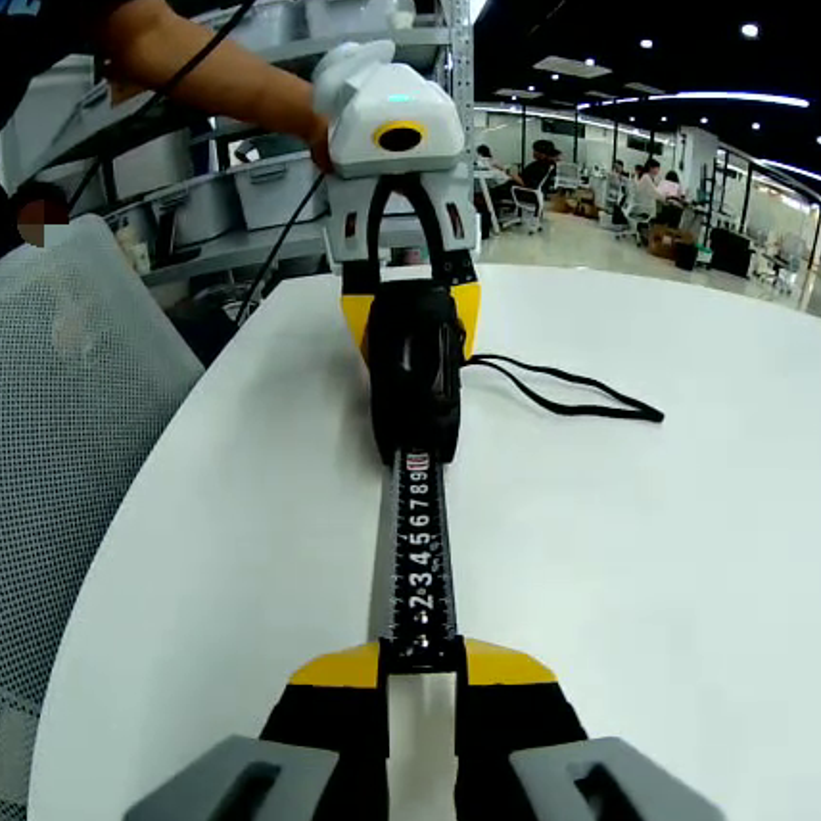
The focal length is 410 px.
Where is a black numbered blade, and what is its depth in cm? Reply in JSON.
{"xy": [422, 641], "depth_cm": 11.8}
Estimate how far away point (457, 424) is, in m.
0.197
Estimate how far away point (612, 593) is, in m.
0.157
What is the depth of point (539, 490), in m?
0.204
